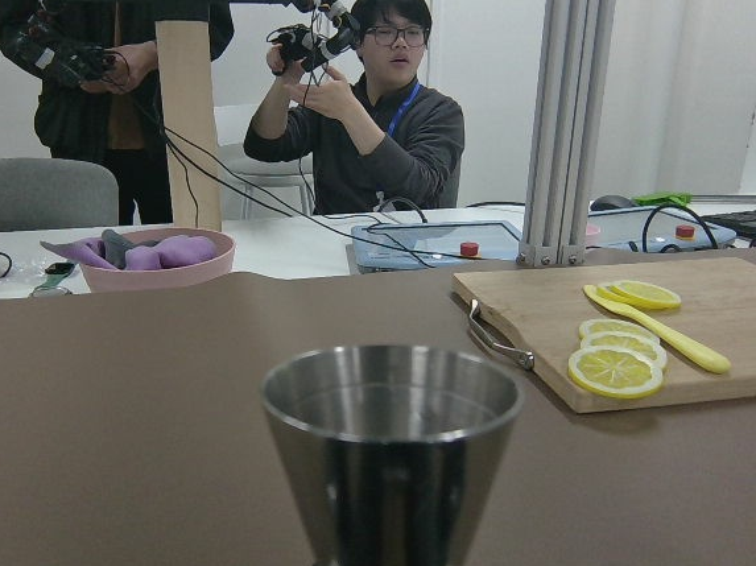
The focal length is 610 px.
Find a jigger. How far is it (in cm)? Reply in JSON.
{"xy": [350, 405], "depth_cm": 13.7}
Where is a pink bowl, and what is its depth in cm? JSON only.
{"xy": [103, 280], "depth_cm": 71.2}
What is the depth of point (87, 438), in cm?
38.2
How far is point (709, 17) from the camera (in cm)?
226.7
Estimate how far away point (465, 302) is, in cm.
59.0
